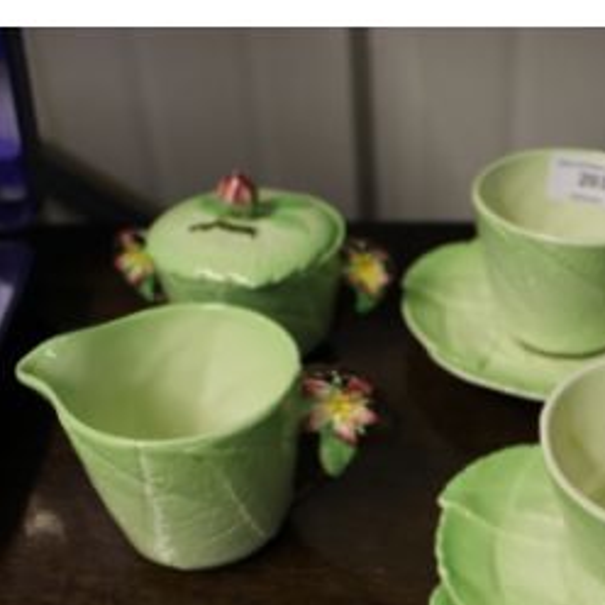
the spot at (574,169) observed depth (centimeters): 65.7
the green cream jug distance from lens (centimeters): 56.7
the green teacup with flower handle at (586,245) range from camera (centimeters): 58.3
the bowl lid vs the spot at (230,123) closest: bowl lid
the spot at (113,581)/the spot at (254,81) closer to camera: spot at (113,581)
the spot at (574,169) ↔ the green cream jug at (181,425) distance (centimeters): 19.9
